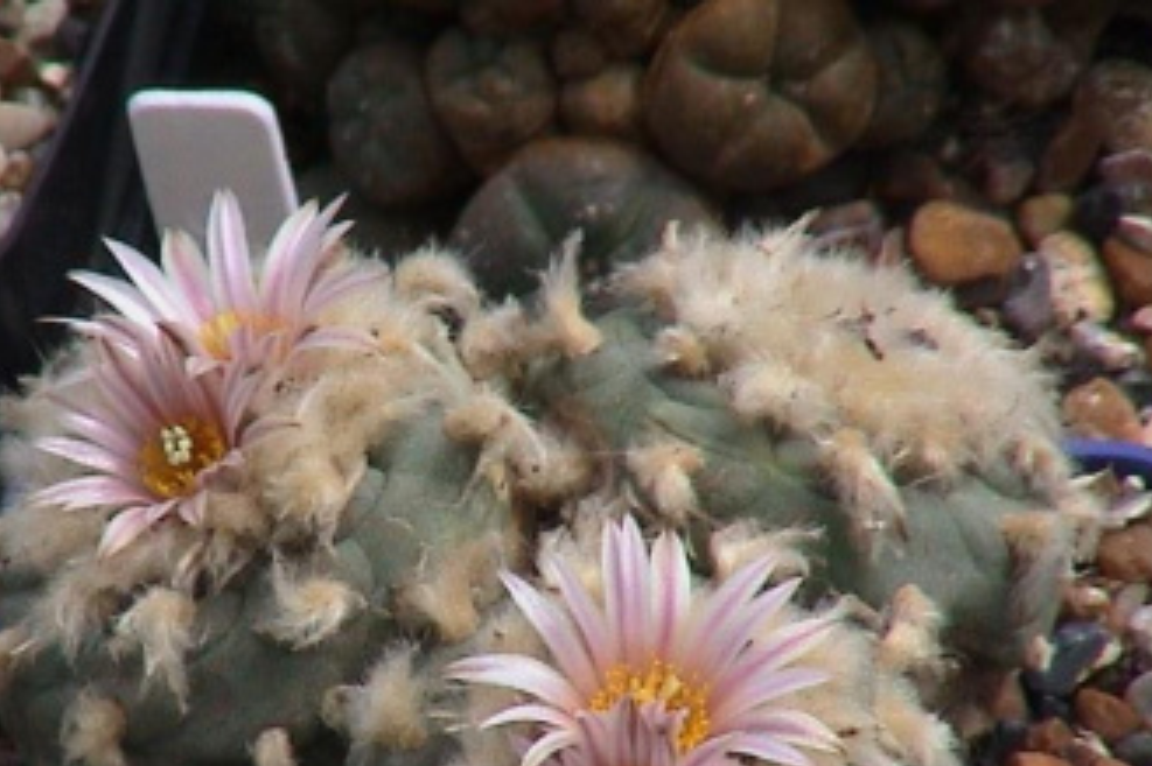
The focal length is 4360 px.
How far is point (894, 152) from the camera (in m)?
0.72
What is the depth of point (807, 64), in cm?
69.0
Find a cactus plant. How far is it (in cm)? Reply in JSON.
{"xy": [432, 484], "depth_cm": 54.7}
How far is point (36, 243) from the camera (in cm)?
71.0
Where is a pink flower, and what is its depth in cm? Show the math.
Position in the image: (660, 652)
Endpoints: (456, 662), (824, 676)
Apparent size = √((824 - 456)² + (676 - 662)²) = 368 px
Physical size ≈ 4.3 cm
Depth = focal length × physical size / apparent size = 4360 × 4.3 / 368 = 50.9 cm
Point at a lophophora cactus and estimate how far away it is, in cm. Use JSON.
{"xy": [544, 659], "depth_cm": 51.7}
